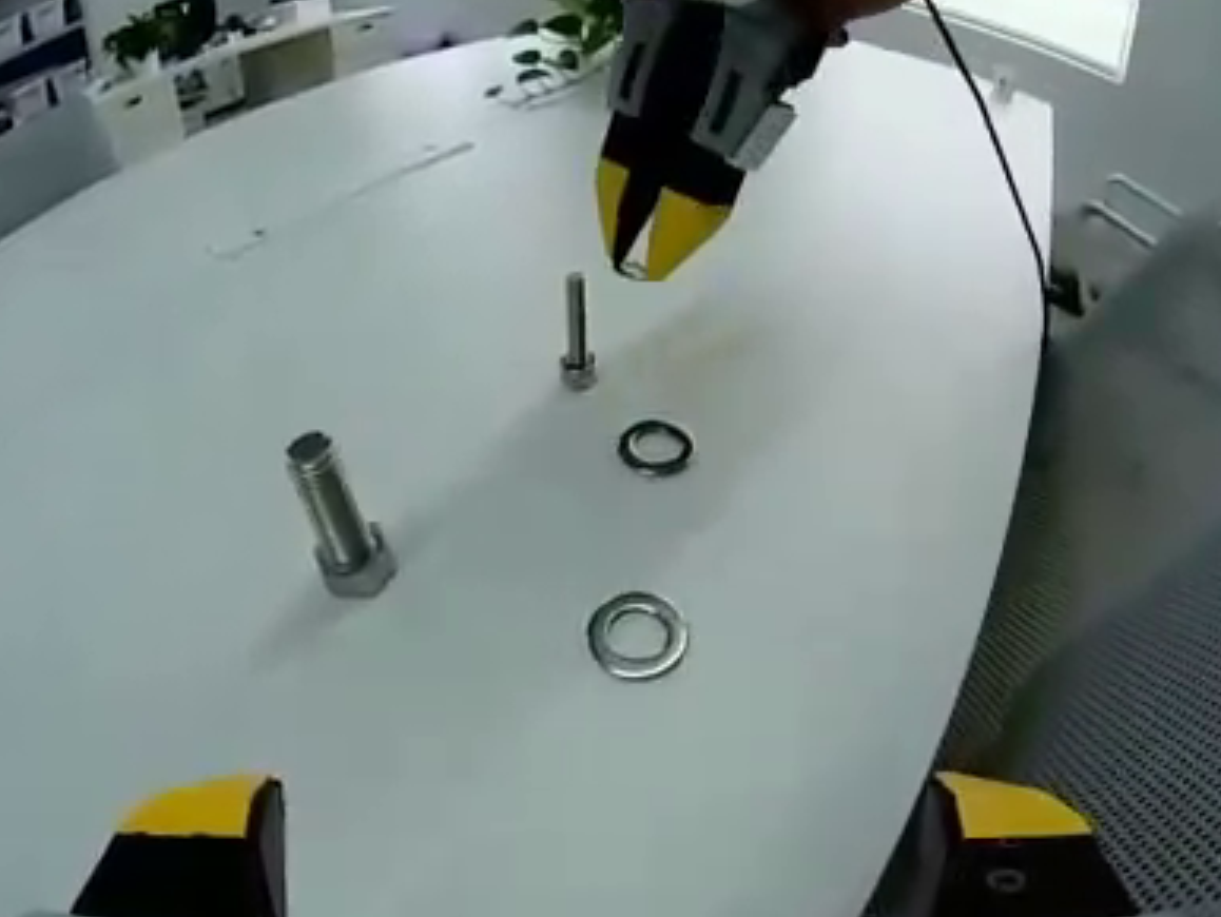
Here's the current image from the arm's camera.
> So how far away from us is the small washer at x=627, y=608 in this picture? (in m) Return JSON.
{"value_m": 0.248}
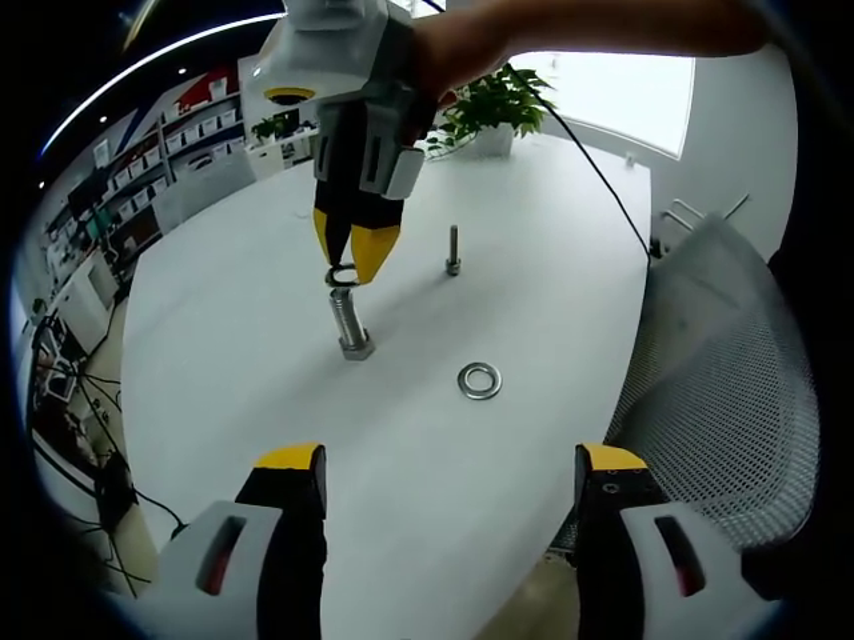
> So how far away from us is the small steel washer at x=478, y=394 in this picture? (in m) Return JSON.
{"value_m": 0.223}
